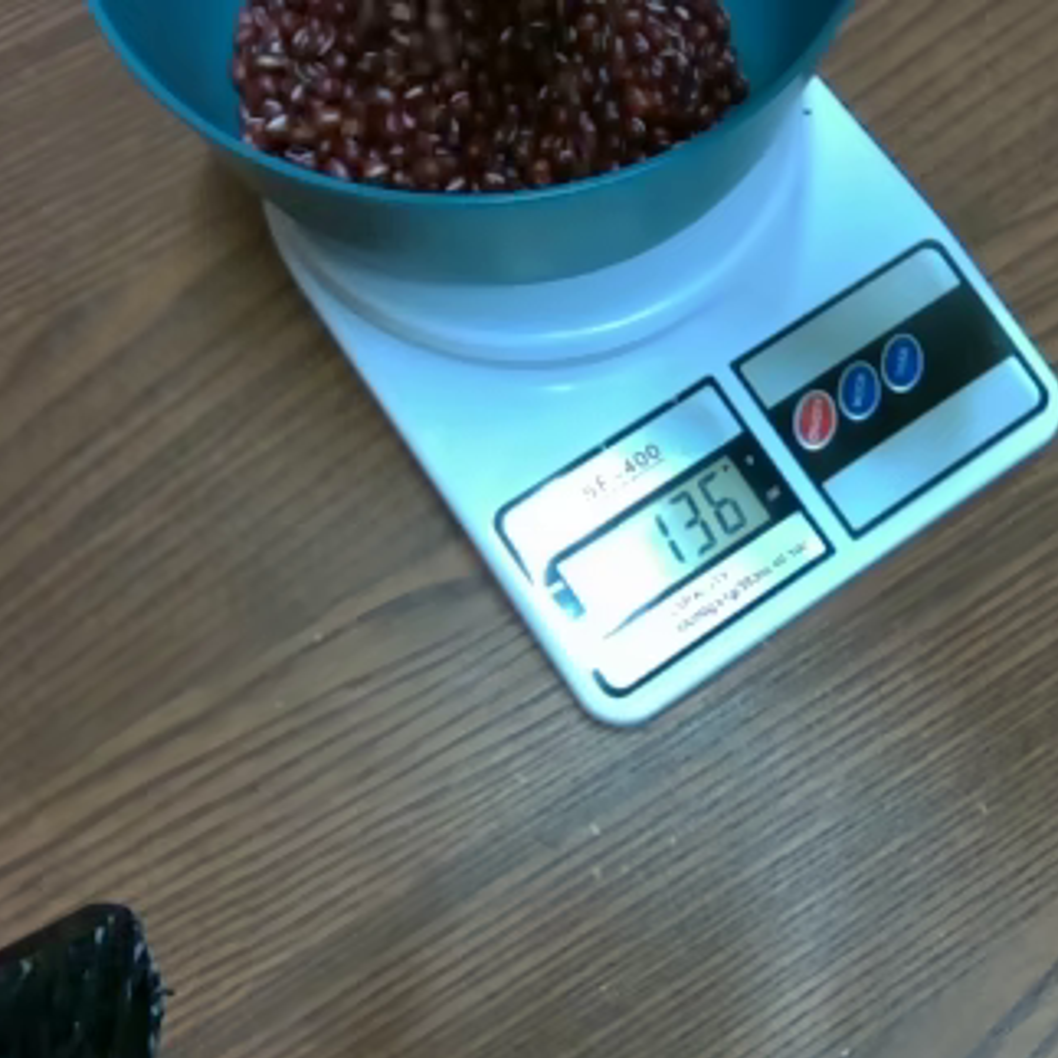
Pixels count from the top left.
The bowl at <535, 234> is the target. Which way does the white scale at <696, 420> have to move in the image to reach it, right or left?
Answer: left
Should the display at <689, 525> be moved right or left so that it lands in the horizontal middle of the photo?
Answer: left
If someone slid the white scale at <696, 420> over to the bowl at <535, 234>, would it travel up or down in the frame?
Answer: up
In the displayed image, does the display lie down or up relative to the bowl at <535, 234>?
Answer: down
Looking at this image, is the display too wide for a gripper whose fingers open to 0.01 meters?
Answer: yes
